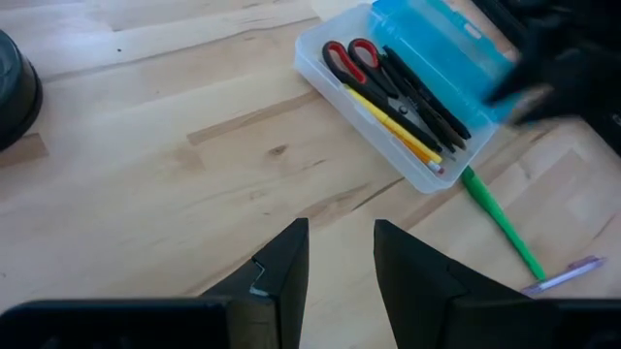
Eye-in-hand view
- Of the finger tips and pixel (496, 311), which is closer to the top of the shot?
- the finger tips
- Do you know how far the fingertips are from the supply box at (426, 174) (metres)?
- 0.226 m
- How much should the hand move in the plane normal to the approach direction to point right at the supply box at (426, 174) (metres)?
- 0.101 m to the right, 0.048 m down
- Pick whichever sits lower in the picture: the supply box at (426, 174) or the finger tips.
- the finger tips
